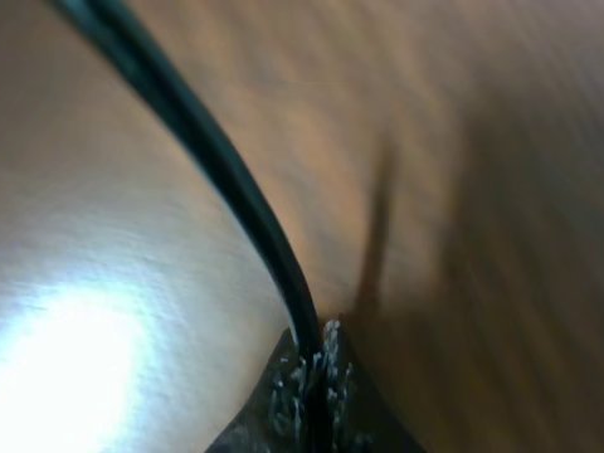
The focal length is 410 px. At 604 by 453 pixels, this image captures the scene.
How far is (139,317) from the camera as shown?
0.314ft

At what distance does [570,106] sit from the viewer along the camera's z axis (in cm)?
10.6

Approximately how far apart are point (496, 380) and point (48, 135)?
124 millimetres

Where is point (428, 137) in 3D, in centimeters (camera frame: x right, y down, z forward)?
(3.2, -2.3, 10.3)

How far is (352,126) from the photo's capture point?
0.335ft

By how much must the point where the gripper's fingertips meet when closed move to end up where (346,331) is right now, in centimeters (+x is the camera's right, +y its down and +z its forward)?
(1.0, -0.9, 0.3)

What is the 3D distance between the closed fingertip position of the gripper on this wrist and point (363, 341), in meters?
0.016

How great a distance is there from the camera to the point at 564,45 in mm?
107

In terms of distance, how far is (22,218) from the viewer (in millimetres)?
95

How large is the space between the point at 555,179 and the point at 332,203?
5.9cm

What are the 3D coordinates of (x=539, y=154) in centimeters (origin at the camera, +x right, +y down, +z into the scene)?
(6.2, -1.9, 10.5)

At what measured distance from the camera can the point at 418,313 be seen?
0.100m

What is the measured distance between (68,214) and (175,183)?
0.085 ft

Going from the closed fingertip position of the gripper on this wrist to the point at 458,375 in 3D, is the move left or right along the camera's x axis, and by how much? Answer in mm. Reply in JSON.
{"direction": "right", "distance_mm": 38}

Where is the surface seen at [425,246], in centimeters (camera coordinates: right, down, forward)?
(3.1, 0.5, 10.1)

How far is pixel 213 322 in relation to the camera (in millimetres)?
97

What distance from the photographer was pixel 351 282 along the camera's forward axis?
100 millimetres

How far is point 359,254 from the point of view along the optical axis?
0.328 ft

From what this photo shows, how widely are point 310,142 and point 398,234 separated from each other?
0.031 meters
